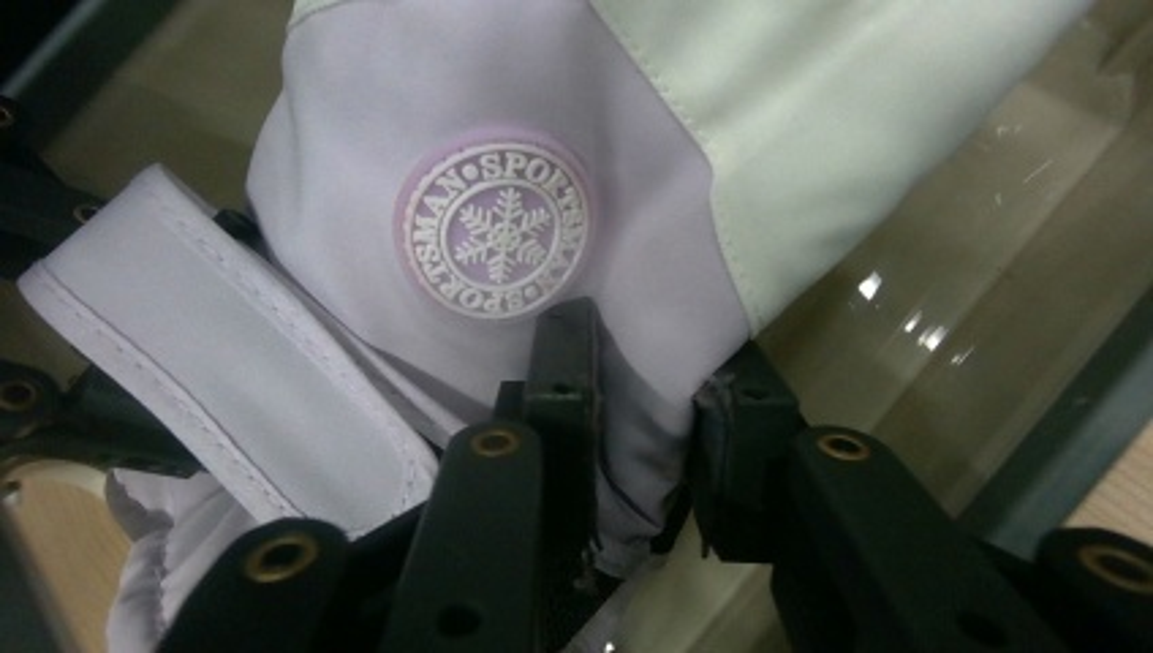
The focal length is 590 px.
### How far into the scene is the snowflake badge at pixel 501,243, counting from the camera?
3.3 inches

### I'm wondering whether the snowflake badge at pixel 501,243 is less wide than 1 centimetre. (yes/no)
no

